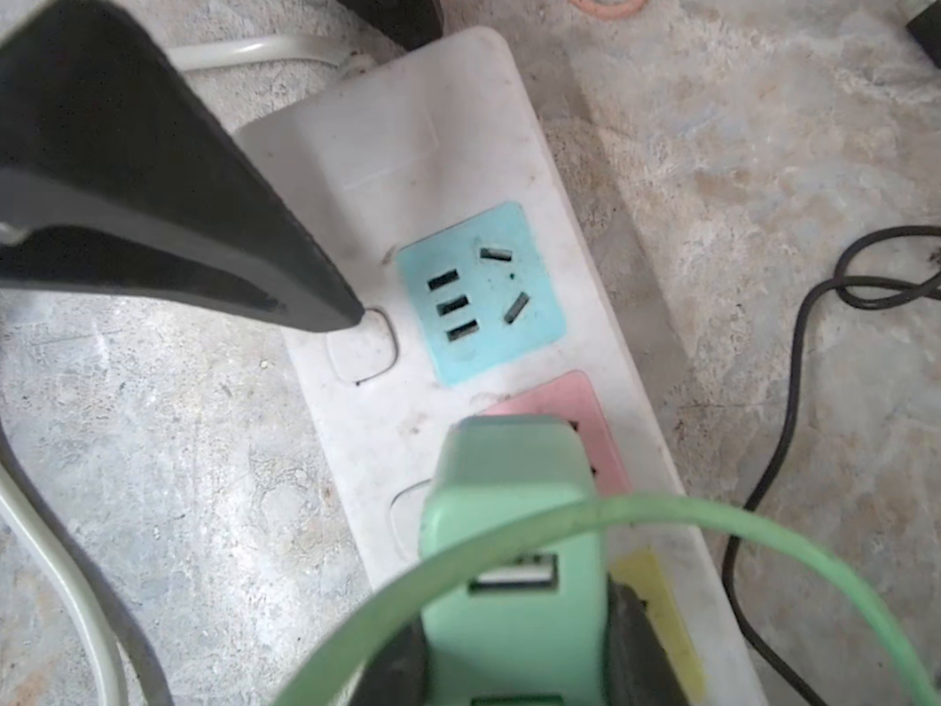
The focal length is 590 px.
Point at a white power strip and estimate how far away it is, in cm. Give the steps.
Location: (413, 147)
Endpoints: (293, 361), (589, 256)
Size in the image = √((589 - 293)² + (361 - 256)²) = 314 px
Physical size ≈ 7.6 cm
Distance from the camera = focal length × physical size / size in the image = 590 × 7.6 / 314 = 14.3 cm
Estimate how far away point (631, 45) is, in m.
0.183
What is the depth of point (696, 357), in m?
0.175
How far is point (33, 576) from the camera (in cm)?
17.3
